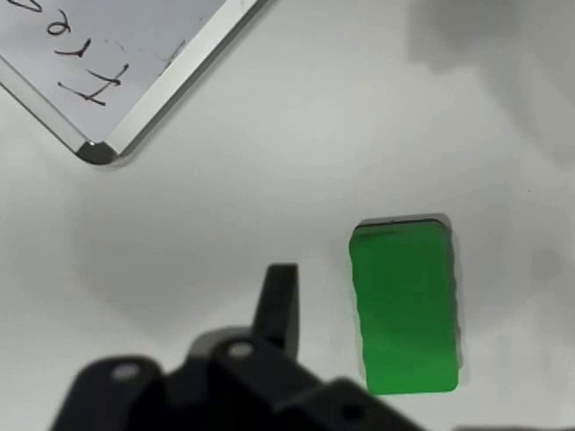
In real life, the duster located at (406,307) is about 108 millimetres long.
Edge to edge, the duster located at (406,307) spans 59 millimetres.
